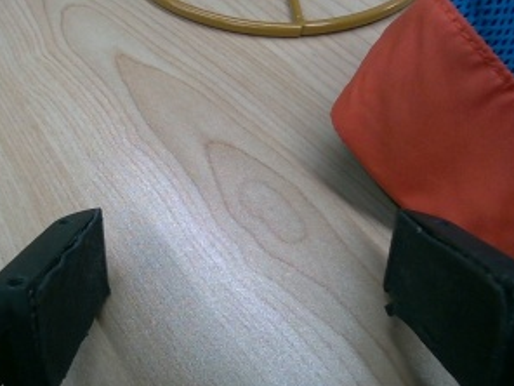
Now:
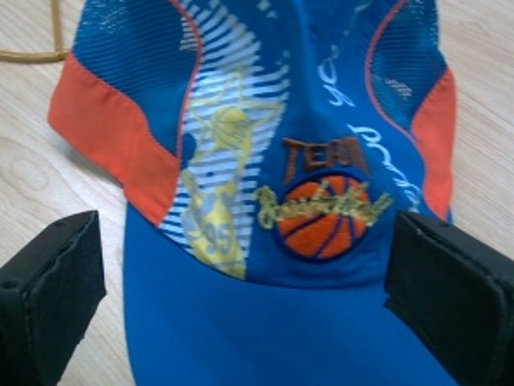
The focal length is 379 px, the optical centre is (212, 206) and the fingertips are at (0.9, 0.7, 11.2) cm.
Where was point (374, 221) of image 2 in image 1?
out of view
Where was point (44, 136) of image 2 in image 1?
[292, 151]
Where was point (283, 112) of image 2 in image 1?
out of view
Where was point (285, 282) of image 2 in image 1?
out of view
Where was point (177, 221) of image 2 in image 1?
out of view
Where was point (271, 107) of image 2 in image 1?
out of view
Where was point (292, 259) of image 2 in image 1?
out of view
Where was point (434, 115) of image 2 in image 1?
out of view
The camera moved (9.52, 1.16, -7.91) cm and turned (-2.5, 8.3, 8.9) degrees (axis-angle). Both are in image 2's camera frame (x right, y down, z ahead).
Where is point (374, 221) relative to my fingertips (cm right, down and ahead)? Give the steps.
In image 1: out of view, so can't triangulate
Depth ≈ 12.4 cm
Right of the camera = (x − centre x) × depth / focal length = (374 − 212) × 12.4 / 379 = 5.3 cm
Down from the camera = (y − centre y) × depth / focal length = (221 − 206) × 12.4 / 379 = 0.5 cm
From the fingertips = (right, down, depth) − fingertips = (5.3, 0.5, 12.4) − (0.9, 0.7, 11.2) = (4.4, -0.2, 1.2) cm
Between the fingers? maybe
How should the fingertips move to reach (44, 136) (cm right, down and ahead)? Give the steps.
In image 1: (292, 151)
Lens distortion: small
With the camera's turn undone = (292, 151) rotated by (2.5, -8.3, -8.9) degrees = (226, 128)
Shift in x = 226 − 44 = 182 px
Pixels from centre = 226 − 212 = 14 px
Depth = (focal length × move right − pixels from centre × move ahead) / shift = (379 × 9.52 − 14 × (-7.91)) / 182 = (3608.08 − (-110.74)) / 182 = 3718.82 / 182 = 20.4 cm
Right of the camera = (x − centre x) × depth / focal length = (44 − 212) × 20.4 / 379 = -9.0 cm
Down from the camera = (y − centre y) × depth / focal length = (136 − 206) × 20.4 / 379 = -3.8 cm
From the fingertips = (right, down, depth) − fingertips = (-9.0, -3.8, 20.4) − (0.9, 0.7, 11.2) = (-9.9, -4.5, 9.2) cm
Between the fingers? no
